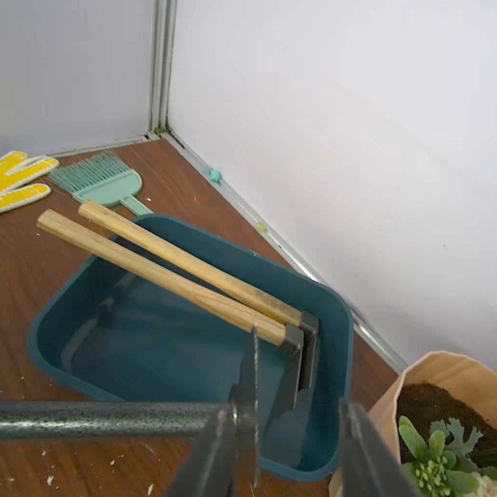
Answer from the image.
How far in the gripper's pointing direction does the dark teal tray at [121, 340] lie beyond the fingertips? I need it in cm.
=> 26.7 centimeters.
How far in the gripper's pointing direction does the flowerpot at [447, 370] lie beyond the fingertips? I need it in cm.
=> 19.2 centimeters.
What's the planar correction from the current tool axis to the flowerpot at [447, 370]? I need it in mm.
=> Right 174 millimeters, then down 181 millimeters.
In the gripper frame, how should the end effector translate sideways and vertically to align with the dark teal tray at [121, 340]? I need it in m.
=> Left 0.213 meters, then down 0.215 meters.
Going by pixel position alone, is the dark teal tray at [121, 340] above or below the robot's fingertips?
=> Above.
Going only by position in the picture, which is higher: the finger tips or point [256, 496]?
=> The finger tips.
